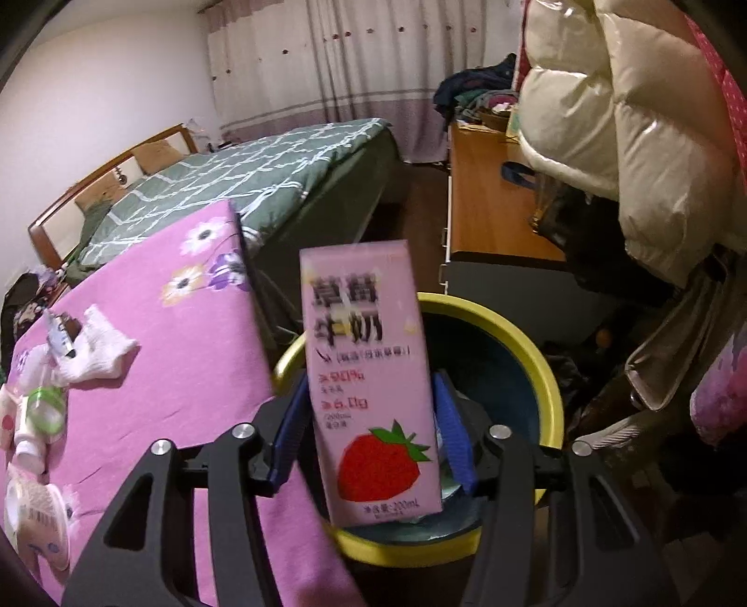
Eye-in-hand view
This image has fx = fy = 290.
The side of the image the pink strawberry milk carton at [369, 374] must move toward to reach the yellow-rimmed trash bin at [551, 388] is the right.
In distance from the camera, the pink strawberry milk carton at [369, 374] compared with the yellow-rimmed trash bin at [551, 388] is closer.
